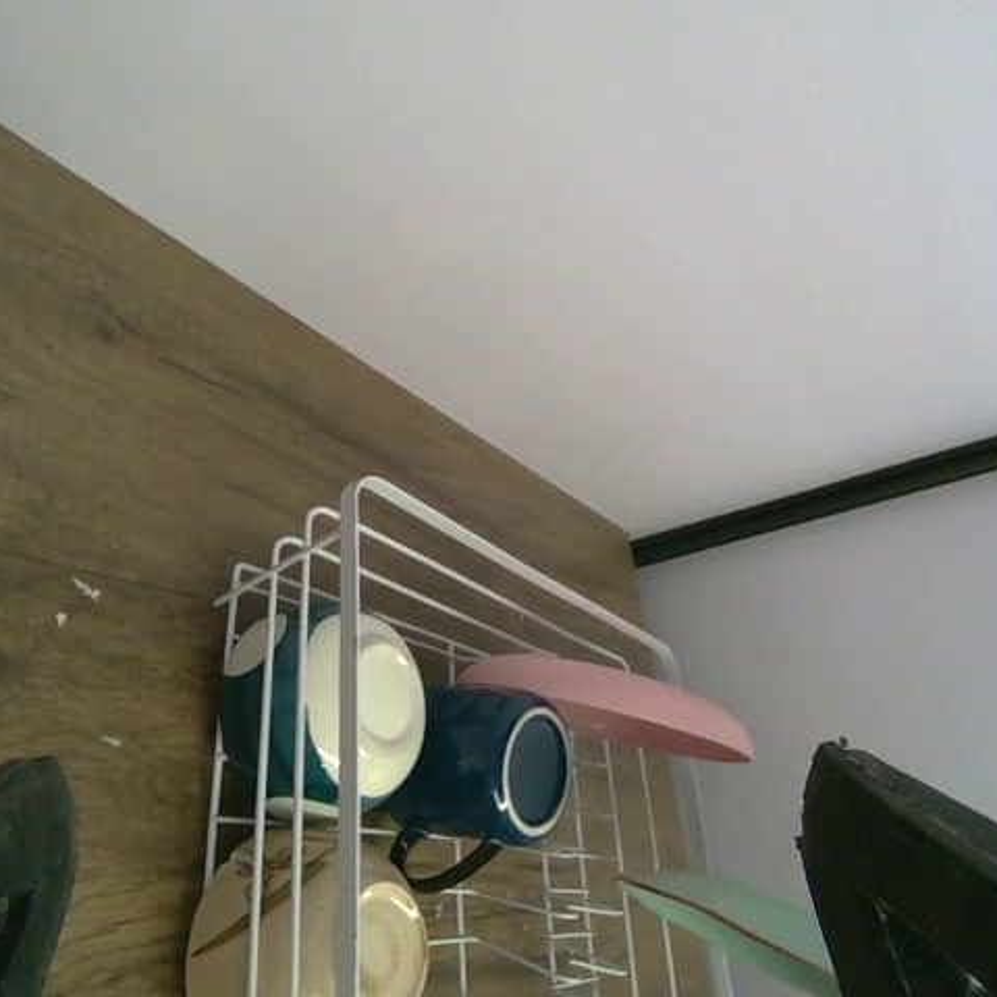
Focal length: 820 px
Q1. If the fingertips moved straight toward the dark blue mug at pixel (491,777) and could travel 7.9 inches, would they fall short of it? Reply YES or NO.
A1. YES

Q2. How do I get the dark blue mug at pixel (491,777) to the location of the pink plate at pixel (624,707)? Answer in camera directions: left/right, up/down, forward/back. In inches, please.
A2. Right 3.1 inches; up 1.2 inches; forward 1.2 inches

